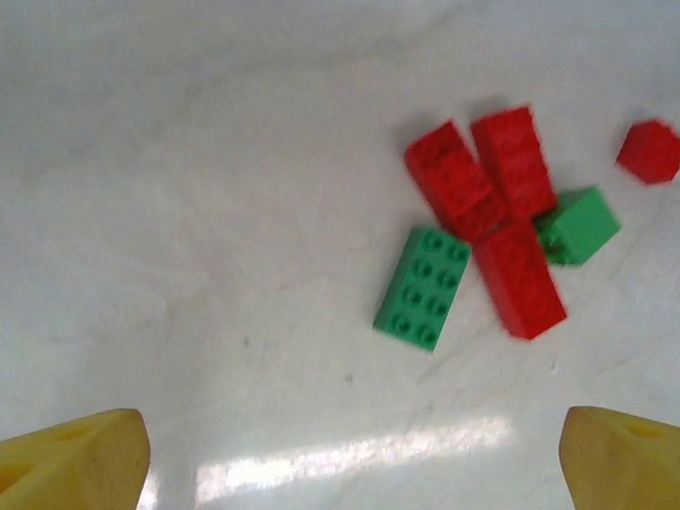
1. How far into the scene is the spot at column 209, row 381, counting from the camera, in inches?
9.7 inches.
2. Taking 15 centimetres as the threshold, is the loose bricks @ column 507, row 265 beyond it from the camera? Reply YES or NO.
YES.
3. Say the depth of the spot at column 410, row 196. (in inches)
10.9 inches.
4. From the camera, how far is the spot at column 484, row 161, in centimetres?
28.5 centimetres.
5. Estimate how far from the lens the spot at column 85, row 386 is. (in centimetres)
23.2 centimetres.
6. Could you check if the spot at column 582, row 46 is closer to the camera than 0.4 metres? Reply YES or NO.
YES.
